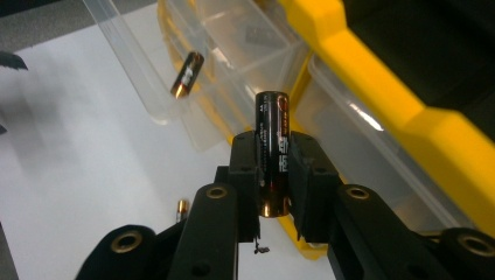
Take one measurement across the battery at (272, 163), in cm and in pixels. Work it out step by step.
Real size ≈ 5.0 cm
Opposite edges: (272, 91), (272, 216)
Size in pixels = 216 - 91 = 125 px
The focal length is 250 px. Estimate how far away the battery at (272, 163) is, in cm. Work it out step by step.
Depth = focal length · real size / size in pixels = 250 · 5.0 / 125 = 10.0 cm
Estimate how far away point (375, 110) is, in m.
0.111
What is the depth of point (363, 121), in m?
0.127
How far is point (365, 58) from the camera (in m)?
0.112
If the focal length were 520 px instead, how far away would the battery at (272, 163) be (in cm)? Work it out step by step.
Depth = focal length · real size / size in pixels = 520 · 5.0 / 125 = 20.8 cm
